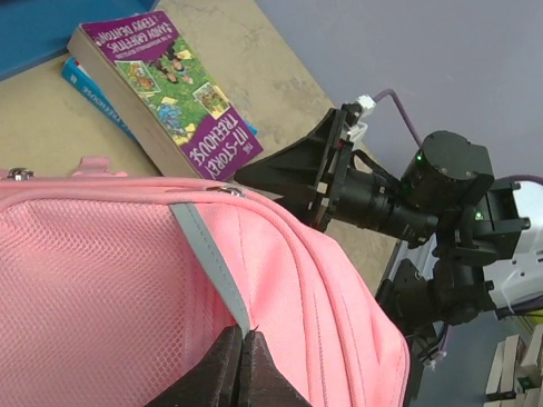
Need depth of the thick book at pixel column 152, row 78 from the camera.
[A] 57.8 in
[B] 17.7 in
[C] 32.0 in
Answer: B
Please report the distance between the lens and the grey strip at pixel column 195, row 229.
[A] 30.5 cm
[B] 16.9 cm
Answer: B
